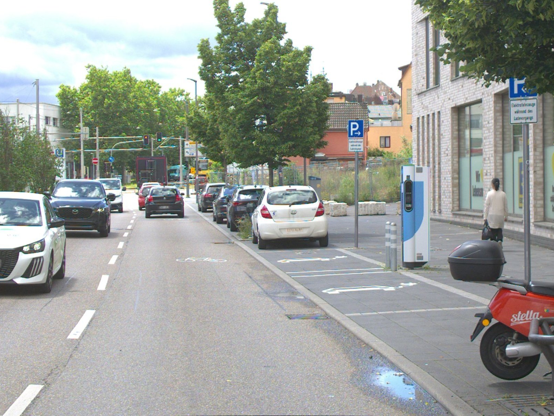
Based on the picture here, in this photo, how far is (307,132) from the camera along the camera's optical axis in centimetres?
3256

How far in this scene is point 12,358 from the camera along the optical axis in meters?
10.8

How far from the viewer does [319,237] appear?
2857 centimetres

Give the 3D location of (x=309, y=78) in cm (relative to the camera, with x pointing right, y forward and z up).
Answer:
(87, 3219, 347)

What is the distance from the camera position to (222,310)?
15229mm

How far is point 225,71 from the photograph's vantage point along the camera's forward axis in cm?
3336

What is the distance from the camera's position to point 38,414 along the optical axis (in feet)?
27.2

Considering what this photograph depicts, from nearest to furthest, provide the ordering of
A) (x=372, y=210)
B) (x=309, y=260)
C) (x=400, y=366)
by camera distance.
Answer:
(x=400, y=366), (x=309, y=260), (x=372, y=210)

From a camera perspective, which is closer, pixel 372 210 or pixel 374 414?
pixel 374 414

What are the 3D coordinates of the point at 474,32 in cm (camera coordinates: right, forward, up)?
(127, 763, 112)

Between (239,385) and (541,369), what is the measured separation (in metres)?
2.36

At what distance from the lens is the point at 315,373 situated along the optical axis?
1010 cm

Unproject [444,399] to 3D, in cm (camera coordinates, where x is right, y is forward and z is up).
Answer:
(124, 883, -141)

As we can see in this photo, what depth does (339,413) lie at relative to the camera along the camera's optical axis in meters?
8.41

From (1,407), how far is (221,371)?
2.40 metres

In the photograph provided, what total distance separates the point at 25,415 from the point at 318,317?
675cm

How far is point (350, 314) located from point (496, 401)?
5847 mm

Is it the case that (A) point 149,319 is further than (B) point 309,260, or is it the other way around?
(B) point 309,260

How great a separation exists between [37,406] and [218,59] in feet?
83.4

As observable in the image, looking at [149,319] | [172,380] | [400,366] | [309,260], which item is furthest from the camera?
[309,260]

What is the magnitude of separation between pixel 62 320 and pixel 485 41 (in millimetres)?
7624

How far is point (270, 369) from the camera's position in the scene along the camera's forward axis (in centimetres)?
1048

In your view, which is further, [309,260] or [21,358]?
[309,260]
